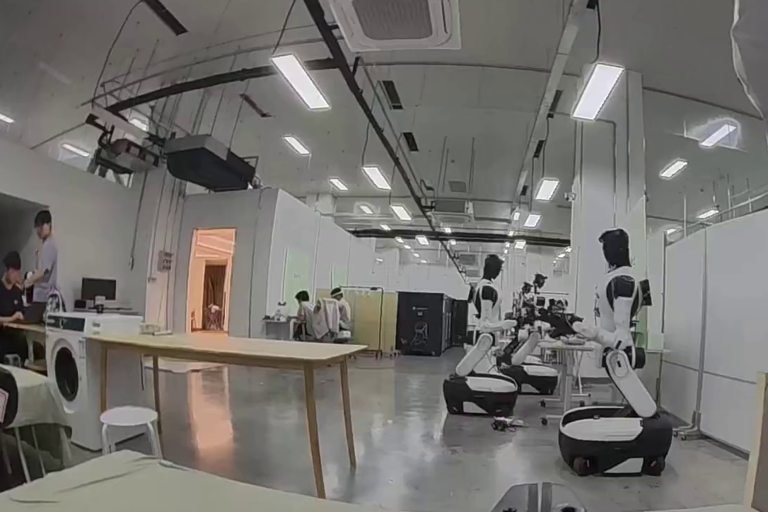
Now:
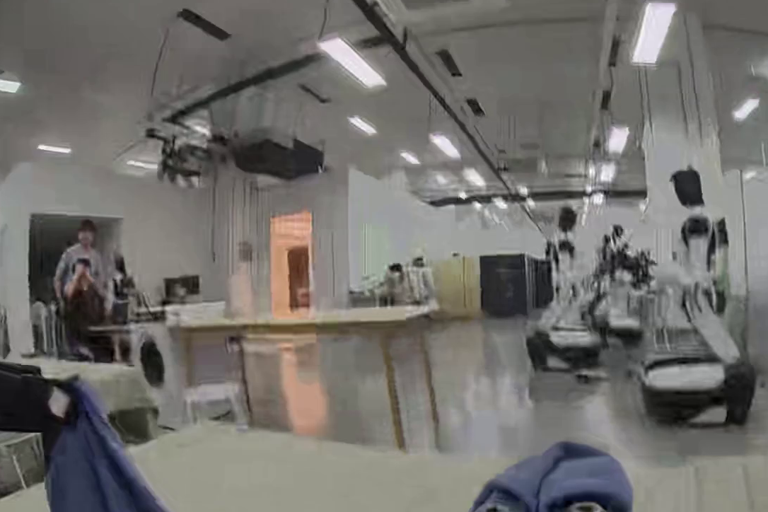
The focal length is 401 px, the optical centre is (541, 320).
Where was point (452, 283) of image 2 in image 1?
[368, 317]
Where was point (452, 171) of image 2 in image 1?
[379, 203]
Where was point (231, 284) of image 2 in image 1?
[147, 294]
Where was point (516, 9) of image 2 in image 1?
[467, 49]
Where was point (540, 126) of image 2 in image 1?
[472, 167]
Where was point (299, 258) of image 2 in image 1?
[215, 274]
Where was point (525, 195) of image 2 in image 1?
[448, 234]
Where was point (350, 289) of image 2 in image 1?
[266, 314]
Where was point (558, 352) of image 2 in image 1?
[474, 397]
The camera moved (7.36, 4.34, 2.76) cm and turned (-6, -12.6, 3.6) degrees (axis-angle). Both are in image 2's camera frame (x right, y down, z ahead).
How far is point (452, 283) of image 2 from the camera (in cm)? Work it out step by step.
In image 1: (368, 317)
Lens distortion: too large to triangulate
Estimated depth ≈ 788.2 cm
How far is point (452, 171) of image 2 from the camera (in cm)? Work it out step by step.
In image 1: (379, 203)
Lens distortion: too large to triangulate
Estimated depth ≈ 800.2 cm
